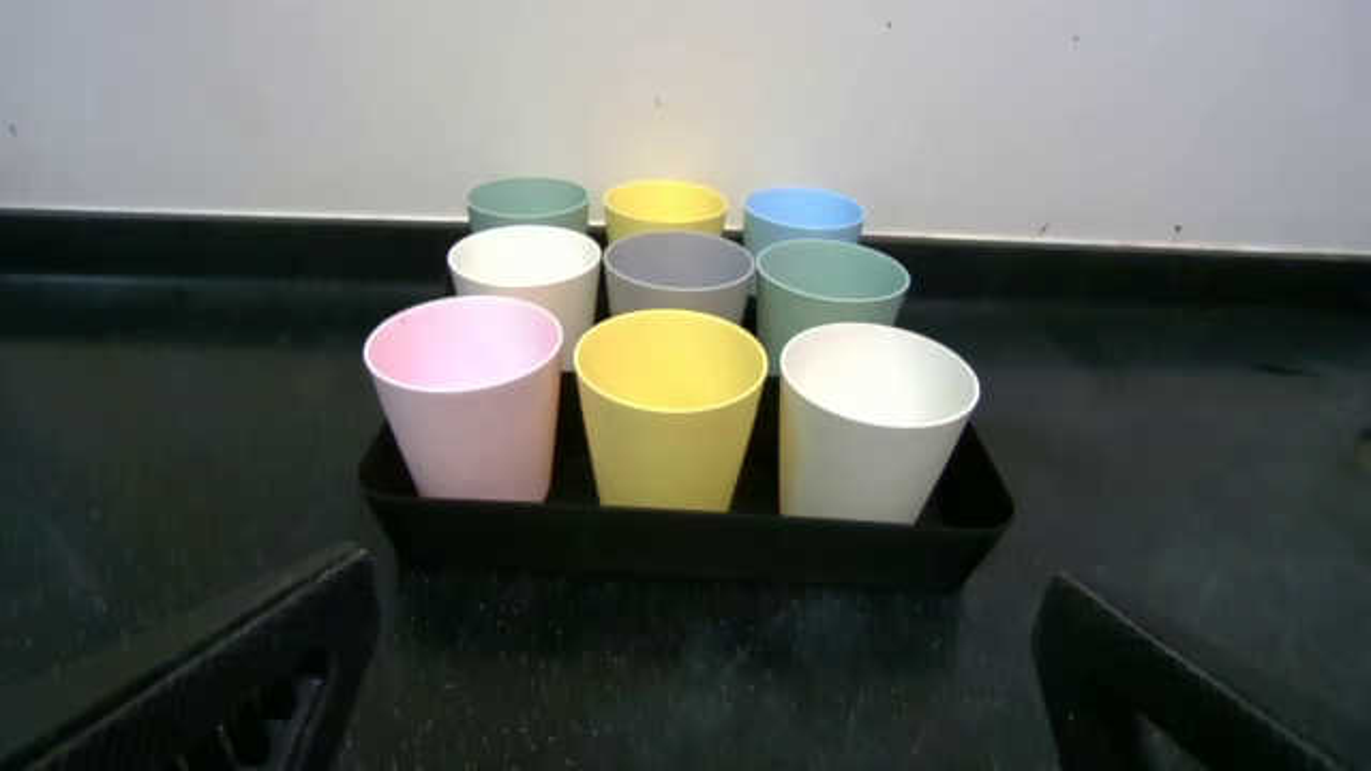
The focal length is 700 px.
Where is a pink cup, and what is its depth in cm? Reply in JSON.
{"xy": [463, 352], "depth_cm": 30.4}
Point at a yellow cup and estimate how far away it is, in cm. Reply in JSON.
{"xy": [669, 363], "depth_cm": 30.4}
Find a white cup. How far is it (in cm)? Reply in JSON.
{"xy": [879, 386], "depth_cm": 29.9}
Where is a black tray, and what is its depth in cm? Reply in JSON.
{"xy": [568, 534], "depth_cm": 27.5}
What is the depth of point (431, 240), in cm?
48.0
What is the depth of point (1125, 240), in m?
0.510
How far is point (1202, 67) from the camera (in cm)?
44.6
